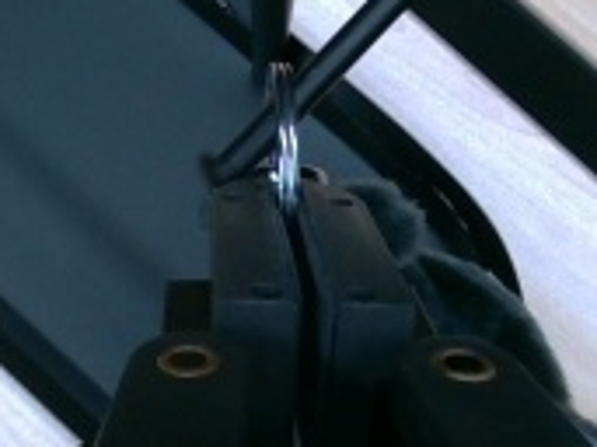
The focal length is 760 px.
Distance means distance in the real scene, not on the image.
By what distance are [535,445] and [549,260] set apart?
24.5 centimetres

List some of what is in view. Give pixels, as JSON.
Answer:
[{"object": "keyring", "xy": [284, 148]}]

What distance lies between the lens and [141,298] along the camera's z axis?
28.4cm

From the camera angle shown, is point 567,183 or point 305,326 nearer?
point 305,326

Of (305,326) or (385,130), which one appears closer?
(305,326)

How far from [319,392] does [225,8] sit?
234 millimetres

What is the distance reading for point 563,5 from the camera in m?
0.305

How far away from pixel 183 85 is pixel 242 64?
0.024 m

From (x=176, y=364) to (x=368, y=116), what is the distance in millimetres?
225

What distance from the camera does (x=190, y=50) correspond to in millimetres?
292

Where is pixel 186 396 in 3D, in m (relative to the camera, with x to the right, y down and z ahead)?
(-0.010, 0.016, 0.068)

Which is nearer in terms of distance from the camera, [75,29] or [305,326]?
[305,326]

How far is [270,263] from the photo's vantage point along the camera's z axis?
0.291 ft

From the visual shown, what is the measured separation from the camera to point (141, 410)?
6.6 cm

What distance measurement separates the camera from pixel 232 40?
29.2 centimetres

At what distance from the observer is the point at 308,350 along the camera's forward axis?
8.6 cm

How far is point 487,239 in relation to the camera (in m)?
0.289

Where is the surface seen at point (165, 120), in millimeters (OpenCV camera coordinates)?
(-52, -40, 289)
